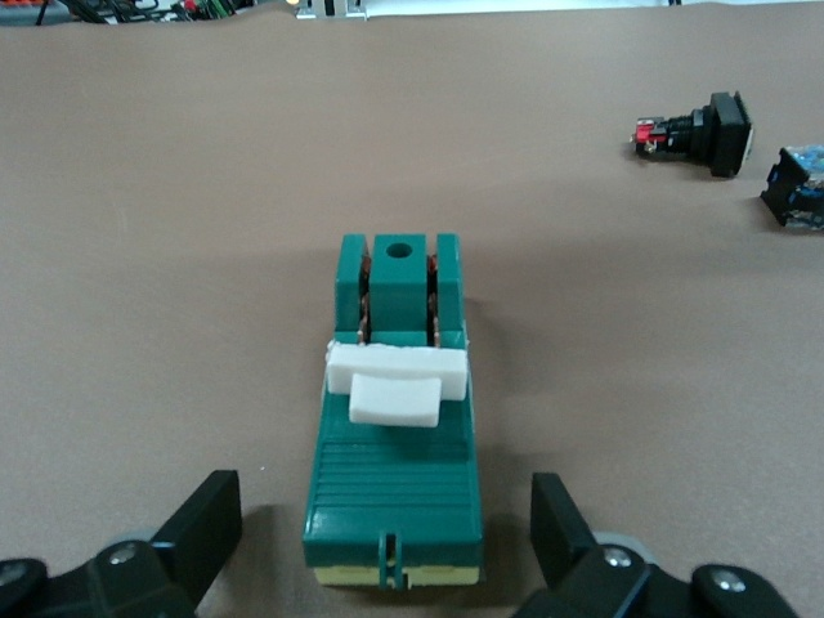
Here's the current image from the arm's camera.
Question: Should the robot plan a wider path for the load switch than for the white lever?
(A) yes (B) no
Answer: A

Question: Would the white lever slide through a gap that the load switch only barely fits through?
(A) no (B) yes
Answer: B

